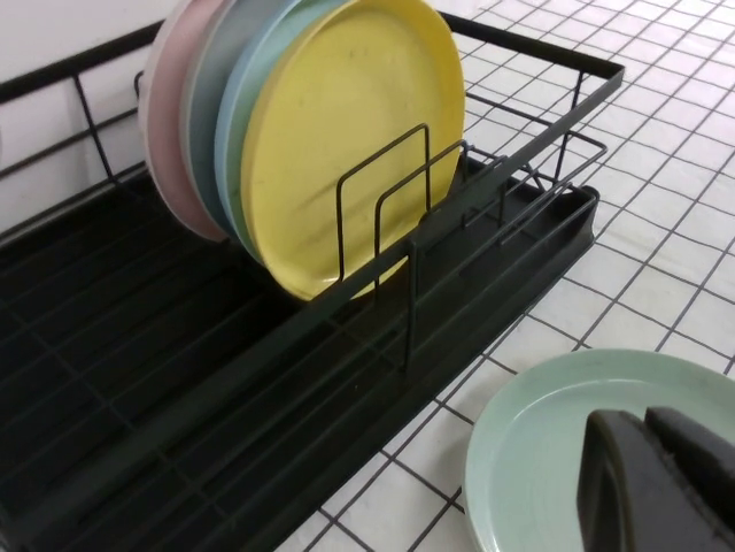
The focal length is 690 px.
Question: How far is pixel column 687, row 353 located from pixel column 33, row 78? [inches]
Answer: approximately 17.3 inches

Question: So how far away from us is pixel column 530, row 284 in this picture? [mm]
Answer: approximately 459 millimetres

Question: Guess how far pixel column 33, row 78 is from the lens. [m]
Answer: approximately 0.435 metres

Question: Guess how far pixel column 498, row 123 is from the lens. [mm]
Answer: approximately 625 millimetres

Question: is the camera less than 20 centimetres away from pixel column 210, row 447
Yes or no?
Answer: no

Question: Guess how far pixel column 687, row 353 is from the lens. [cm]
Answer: approximately 43.6 centimetres

